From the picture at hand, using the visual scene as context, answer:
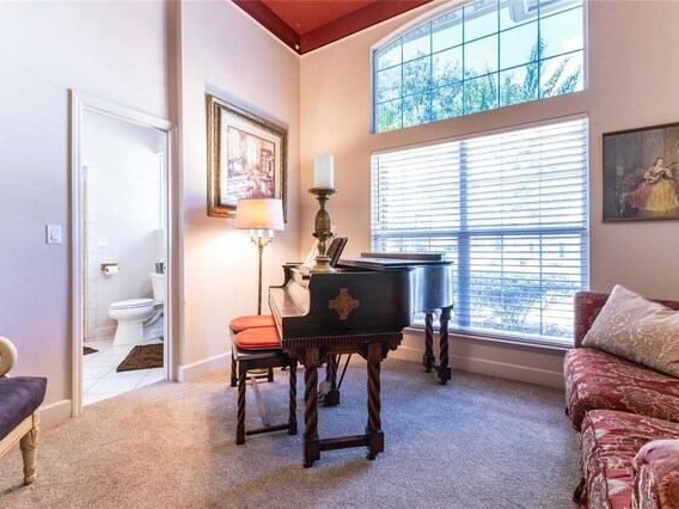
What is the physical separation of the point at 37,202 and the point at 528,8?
3.99 meters

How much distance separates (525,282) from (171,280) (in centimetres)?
295

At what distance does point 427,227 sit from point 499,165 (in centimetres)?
81

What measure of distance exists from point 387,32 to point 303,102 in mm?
1170

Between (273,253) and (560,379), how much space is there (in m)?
2.80

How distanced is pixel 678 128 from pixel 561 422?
2090mm

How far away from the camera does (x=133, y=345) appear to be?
3675 millimetres

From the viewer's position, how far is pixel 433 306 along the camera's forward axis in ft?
7.72

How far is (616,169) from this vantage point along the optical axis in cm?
248

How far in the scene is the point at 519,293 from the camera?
9.43 feet

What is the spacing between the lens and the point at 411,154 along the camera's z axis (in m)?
3.35

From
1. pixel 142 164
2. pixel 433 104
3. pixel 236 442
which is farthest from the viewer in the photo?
pixel 142 164

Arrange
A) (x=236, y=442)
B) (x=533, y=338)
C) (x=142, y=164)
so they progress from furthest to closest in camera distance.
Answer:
(x=142, y=164), (x=533, y=338), (x=236, y=442)

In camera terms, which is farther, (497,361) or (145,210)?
(145,210)

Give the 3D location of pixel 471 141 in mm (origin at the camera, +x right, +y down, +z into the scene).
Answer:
(1189, -1024, 3048)

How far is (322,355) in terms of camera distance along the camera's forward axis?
5.44 feet

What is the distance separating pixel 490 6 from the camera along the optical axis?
3.05 metres

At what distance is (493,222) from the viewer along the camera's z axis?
117 inches

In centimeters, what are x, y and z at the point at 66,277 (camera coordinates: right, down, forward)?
(-175, 15, 207)

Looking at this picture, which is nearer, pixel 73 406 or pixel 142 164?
pixel 73 406

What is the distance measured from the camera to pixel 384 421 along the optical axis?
2115 millimetres

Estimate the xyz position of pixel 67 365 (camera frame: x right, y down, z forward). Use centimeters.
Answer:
(-175, 71, 208)

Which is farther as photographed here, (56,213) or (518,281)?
(518,281)
